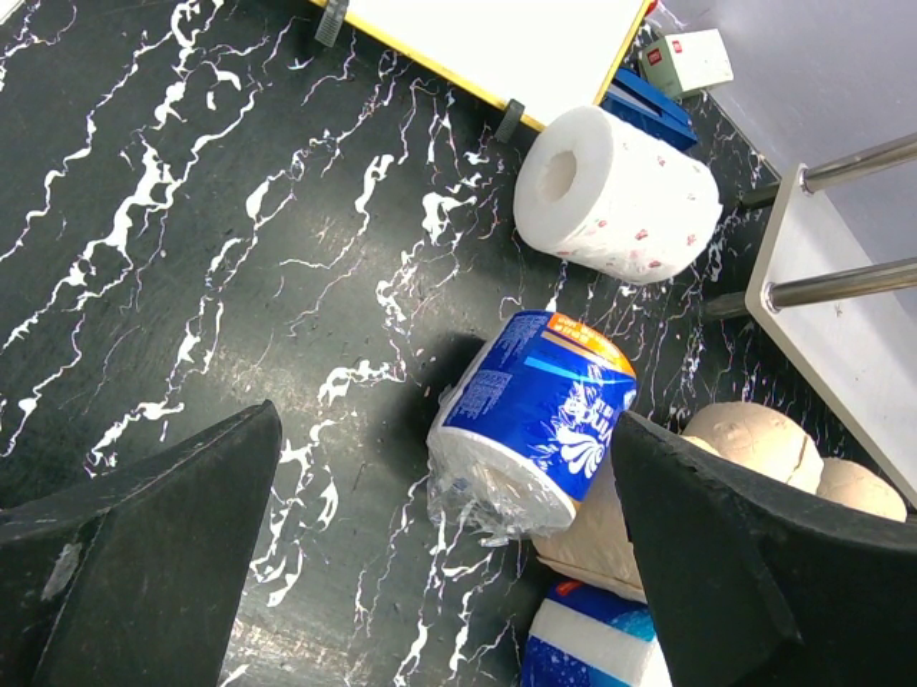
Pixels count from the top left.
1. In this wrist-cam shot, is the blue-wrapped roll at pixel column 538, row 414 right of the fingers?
Yes
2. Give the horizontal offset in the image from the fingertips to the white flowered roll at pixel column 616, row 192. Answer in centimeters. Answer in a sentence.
Seen from the wrist camera, the white flowered roll at pixel column 616, row 192 is offset from the fingertips by 11.3 cm right.
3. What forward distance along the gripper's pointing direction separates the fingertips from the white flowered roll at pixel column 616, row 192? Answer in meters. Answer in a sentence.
In the gripper's forward direction, the gap from the tips to the white flowered roll at pixel column 616, row 192 measures 0.240 m.
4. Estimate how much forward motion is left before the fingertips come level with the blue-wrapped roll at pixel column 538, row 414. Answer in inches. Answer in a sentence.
Along where the gripper points, the separation between its tips and the blue-wrapped roll at pixel column 538, row 414 is 3.9 in.
